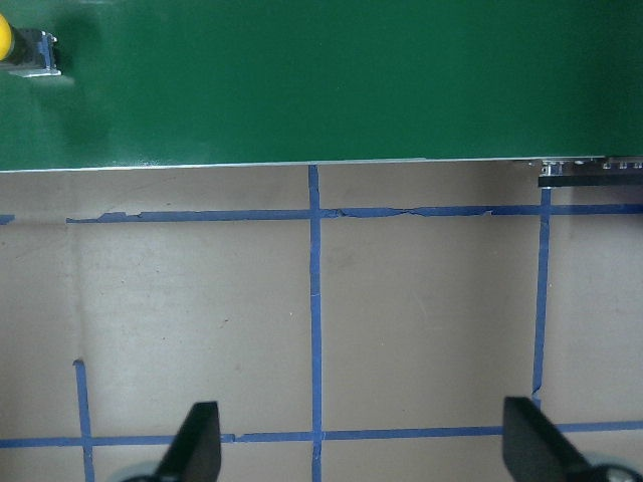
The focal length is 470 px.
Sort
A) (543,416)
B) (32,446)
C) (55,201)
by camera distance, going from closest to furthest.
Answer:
1. (543,416)
2. (55,201)
3. (32,446)

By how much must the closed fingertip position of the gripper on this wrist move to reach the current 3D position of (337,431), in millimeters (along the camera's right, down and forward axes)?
(3, 150, 350)

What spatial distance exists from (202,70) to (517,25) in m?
0.264

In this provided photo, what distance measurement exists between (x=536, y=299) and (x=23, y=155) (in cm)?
50.6

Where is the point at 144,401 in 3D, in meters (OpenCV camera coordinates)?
(-0.192, 0.172, 0.500)

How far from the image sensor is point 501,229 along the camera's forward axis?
48.6 centimetres

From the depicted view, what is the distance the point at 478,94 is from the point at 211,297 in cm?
32.1

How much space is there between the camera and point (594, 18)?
1.278ft

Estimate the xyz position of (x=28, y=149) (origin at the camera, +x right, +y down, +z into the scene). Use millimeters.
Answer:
(-246, -77, 388)

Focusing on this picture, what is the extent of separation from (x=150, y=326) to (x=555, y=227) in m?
0.436

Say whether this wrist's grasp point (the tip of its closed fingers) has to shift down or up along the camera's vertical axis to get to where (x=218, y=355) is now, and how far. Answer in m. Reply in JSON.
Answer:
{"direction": "down", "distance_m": 0.064}

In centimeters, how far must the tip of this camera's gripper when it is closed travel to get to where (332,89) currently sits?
29.3

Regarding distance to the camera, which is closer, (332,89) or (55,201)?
(332,89)

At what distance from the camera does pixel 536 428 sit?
12.3cm

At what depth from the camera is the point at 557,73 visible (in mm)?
393

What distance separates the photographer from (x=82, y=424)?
1.647 feet

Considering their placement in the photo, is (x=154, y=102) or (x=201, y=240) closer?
(x=154, y=102)

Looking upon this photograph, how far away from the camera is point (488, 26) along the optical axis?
388mm

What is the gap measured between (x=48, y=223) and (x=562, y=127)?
49.4 cm

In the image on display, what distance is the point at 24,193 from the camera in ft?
1.536

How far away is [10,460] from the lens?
50.5 cm

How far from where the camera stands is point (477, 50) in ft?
1.278

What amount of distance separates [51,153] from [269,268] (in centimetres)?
22.1

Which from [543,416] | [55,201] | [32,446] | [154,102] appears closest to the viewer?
[543,416]

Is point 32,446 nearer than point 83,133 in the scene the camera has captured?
No

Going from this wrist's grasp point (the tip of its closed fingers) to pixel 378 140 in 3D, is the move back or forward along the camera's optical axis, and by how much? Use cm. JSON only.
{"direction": "forward", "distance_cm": 23.4}

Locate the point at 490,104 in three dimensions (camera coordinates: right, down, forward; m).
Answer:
(0.141, -0.115, 0.394)
